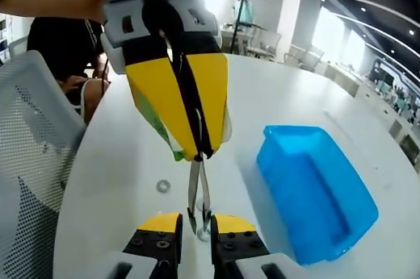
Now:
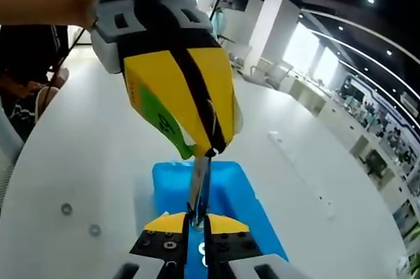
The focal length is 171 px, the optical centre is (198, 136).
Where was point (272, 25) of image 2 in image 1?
[297, 11]
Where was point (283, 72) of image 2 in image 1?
[315, 58]
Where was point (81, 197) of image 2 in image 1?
[178, 174]
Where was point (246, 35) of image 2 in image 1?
[274, 22]
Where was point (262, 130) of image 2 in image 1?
[319, 108]
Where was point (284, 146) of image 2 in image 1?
[340, 123]
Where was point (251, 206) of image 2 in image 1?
[340, 166]
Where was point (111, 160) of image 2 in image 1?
hidden
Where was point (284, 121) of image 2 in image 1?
[333, 101]
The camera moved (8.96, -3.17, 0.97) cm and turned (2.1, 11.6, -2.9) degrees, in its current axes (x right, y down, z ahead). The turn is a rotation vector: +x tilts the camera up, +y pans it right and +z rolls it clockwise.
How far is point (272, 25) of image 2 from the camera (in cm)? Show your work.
Match in image 1: (297, 11)
Lens distortion: too large to triangulate
Depth by eye ~ 295.9 cm
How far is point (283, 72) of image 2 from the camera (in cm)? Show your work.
Match in image 1: (315, 58)
Lens distortion: too large to triangulate
Depth by eye ~ 228.2 cm
